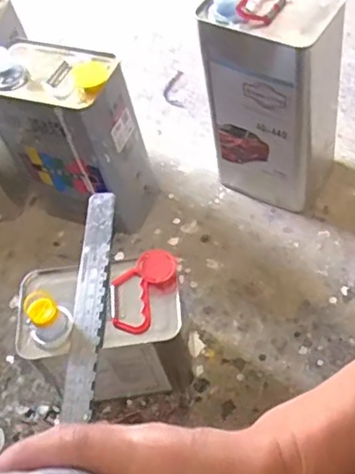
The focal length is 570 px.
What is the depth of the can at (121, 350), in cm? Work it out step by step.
Edge pixels: (14, 332), (185, 332)
Real size ≈ 20.7 cm
Apparent size = 185 − 14 = 171 px
Distance from the camera = focal length × real size ÷ apparent size = 570 × 20.7 ÷ 171 = 69.0 cm
